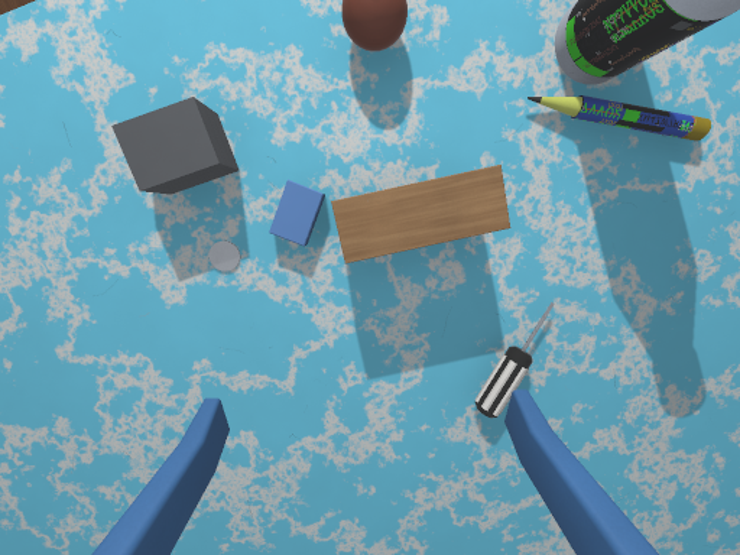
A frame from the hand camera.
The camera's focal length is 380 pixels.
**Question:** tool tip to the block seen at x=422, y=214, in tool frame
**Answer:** right: 1 in, up: 1 in, forward: 5 in

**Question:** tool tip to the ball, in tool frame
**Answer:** right: 0 in, up: 5 in, forward: 7 in

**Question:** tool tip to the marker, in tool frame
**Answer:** right: 7 in, up: 3 in, forward: 7 in

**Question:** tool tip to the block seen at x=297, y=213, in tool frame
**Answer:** left: 2 in, up: 1 in, forward: 6 in

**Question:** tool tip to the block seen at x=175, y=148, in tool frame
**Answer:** left: 5 in, up: 3 in, forward: 6 in

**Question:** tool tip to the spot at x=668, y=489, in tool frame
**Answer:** right: 10 in, down: 8 in, forward: 3 in

